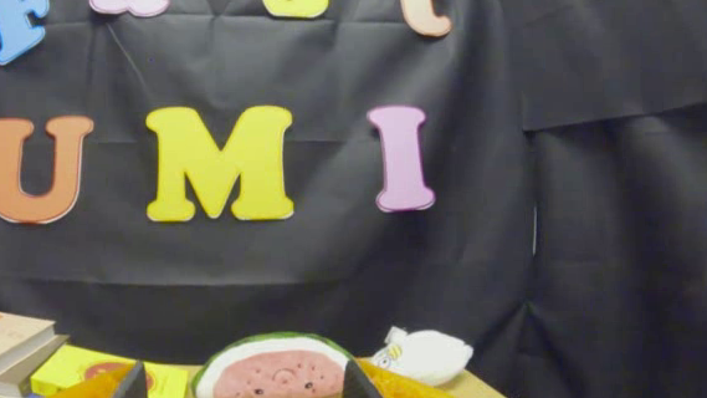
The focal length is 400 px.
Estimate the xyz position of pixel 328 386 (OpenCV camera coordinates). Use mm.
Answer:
(-26, 385, 649)

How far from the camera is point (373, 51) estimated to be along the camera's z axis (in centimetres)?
105.2

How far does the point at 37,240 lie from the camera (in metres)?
0.769

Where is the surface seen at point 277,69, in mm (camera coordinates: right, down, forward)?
(-184, -385, 974)

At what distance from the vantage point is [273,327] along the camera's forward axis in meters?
0.941

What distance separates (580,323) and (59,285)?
1.384m

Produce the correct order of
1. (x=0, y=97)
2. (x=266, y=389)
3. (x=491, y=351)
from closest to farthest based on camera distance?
(x=266, y=389) < (x=0, y=97) < (x=491, y=351)

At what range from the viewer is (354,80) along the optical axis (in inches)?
40.74

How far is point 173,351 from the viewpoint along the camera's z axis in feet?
2.815

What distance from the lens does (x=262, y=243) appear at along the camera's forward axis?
3.101 feet

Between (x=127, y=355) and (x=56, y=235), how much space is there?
0.397 m

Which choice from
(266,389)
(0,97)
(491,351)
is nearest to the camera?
(266,389)

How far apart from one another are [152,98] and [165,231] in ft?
1.268

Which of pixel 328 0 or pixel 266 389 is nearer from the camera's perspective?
pixel 266 389

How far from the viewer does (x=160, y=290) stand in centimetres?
86.1

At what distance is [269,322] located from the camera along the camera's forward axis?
93.7 centimetres

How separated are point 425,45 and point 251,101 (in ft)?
1.826

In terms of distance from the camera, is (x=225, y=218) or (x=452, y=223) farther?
(x=452, y=223)

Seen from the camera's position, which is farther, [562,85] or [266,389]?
[562,85]

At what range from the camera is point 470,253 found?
3.587 ft

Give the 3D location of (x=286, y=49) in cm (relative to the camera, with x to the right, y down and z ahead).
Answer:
(-16.1, -45.3, 98.2)

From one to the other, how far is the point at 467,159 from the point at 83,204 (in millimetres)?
1030

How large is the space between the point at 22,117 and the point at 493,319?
1.489m
